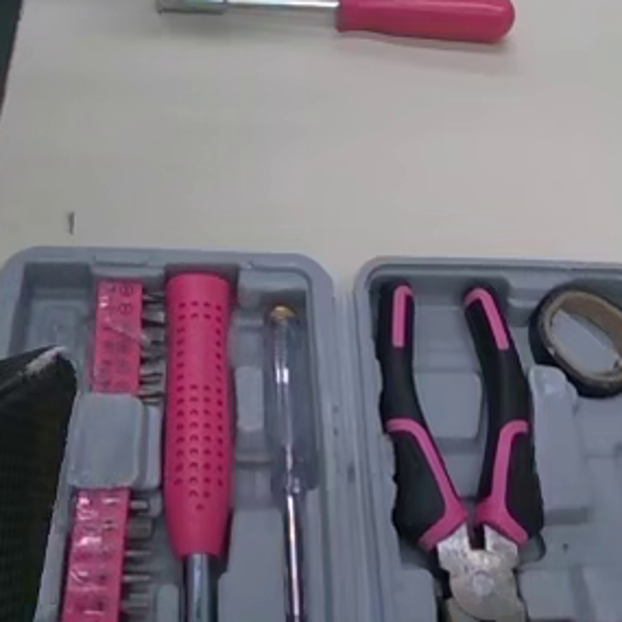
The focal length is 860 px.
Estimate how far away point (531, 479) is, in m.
0.284
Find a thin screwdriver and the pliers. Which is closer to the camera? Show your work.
Thin screwdriver: at (459, 16), depth: about 40.7 cm
Pliers: at (472, 542), depth: about 27.8 cm
Depths: 27.8 < 40.7
Closer to the camera: pliers
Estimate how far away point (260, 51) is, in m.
0.407
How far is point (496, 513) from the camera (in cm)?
27.4
